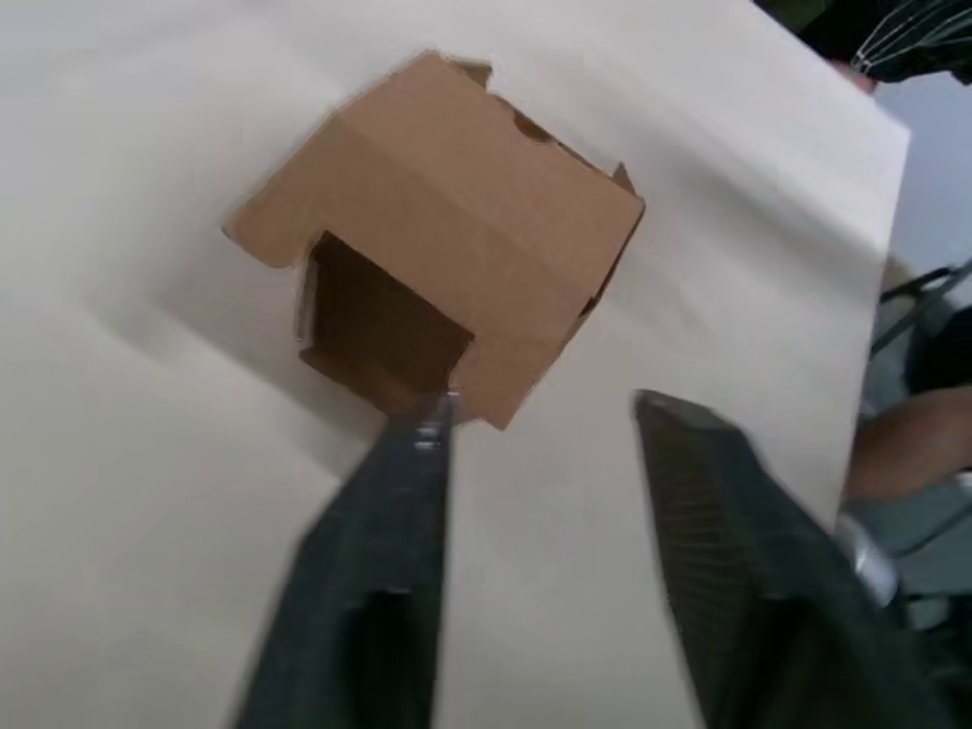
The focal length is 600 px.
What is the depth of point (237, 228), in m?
0.132
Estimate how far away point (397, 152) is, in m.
0.142
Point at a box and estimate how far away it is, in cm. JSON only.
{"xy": [457, 239], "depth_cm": 14.1}
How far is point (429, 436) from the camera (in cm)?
7.7
